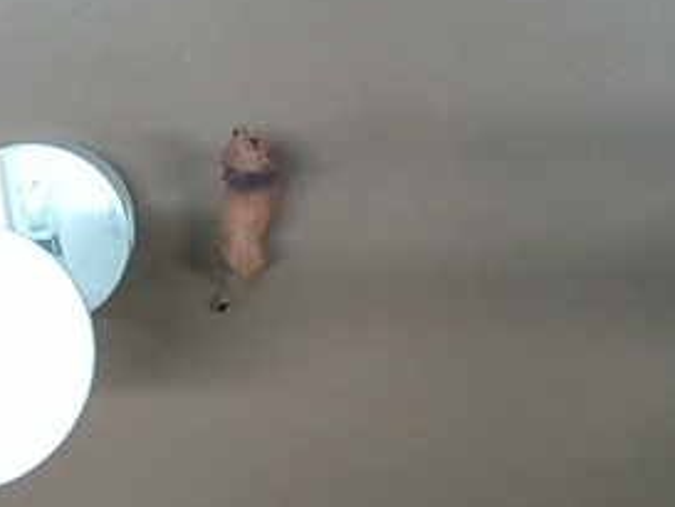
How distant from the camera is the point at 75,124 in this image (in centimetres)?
60.2

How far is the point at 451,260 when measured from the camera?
648 mm

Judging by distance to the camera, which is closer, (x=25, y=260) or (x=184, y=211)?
(x=25, y=260)

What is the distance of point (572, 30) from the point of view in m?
0.62

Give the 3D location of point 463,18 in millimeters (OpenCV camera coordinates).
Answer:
(79, -149, 612)

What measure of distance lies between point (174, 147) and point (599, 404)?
1.112ft

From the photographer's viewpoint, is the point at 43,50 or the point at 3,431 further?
the point at 43,50

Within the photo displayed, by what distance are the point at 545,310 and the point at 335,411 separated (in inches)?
6.19

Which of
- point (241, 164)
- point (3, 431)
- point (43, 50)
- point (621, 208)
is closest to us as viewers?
point (3, 431)

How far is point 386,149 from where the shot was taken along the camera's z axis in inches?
24.66

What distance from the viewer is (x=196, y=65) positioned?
0.60 m

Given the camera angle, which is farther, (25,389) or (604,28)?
(604,28)

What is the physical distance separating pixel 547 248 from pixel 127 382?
11.64 inches

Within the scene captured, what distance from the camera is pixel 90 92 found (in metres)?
0.60

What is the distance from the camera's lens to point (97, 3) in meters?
0.58

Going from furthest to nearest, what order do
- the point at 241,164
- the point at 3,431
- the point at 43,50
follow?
the point at 43,50
the point at 241,164
the point at 3,431

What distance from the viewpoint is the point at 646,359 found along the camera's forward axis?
0.68 meters

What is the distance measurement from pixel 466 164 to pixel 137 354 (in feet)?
0.83

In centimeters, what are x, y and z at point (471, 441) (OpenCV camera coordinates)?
(9.0, 12.9, 68.0)

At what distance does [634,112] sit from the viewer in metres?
0.64

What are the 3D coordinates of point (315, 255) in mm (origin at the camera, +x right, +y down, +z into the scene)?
(-16, 1, 638)

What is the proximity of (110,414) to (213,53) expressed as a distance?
255mm

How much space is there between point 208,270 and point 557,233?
0.23 m
